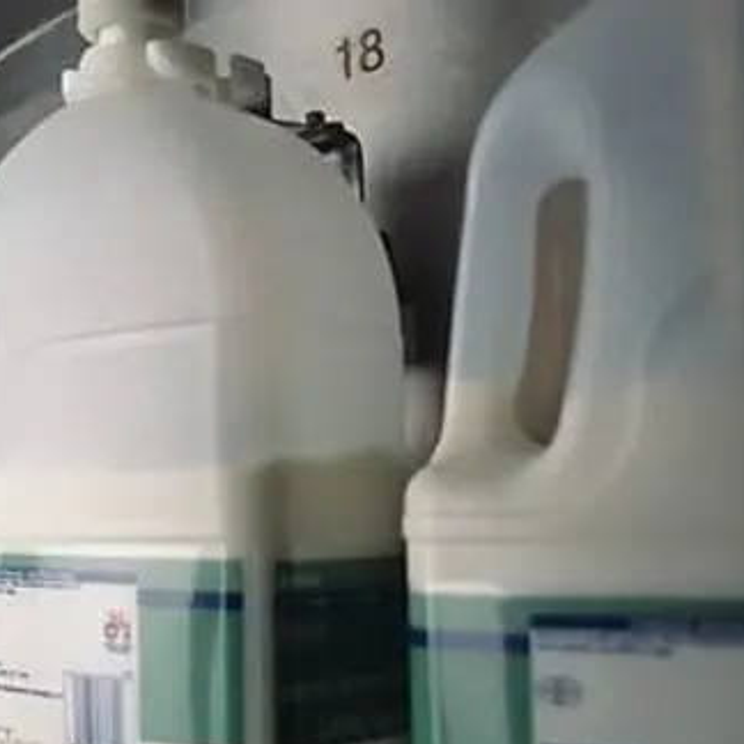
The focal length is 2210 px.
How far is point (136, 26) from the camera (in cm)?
63.4
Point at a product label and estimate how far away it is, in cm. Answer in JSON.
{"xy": [710, 726], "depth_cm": 51.4}
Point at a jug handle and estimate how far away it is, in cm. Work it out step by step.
Location: (506, 258)
Endpoints: (474, 451), (543, 83)
Size in the image = √((543 − 474)² + (451 − 83)²) = 374 px
Actual size ≈ 9.4 cm
Depth = focal length × actual size / size in the image = 2210 × 9.4 / 374 = 55.5 cm
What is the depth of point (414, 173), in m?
0.712
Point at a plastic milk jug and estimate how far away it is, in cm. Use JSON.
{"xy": [175, 492], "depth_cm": 57.6}
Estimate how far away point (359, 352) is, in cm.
60.7
